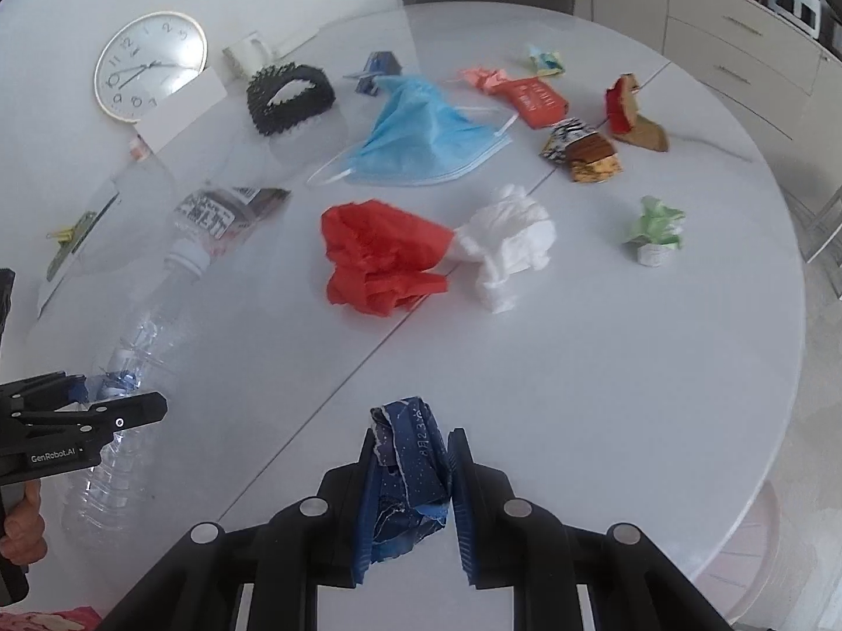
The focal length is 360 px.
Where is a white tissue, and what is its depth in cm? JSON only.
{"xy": [510, 236], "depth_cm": 18.8}
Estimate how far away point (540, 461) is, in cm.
16.7
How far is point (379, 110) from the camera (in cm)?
33.3
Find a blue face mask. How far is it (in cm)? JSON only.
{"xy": [423, 141], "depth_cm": 22.9}
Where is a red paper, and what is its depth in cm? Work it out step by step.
Pixel: (381, 249)
Opposite edges: (327, 252), (435, 265)
Size in pixels = √((435 − 327)² + (265 − 252)²) = 109 px
Actual size ≈ 6.4 cm
Distance from the camera = focal length × actual size ÷ size in pixels = 360 × 6.4 ÷ 109 = 21.1 cm
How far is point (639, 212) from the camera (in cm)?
21.3
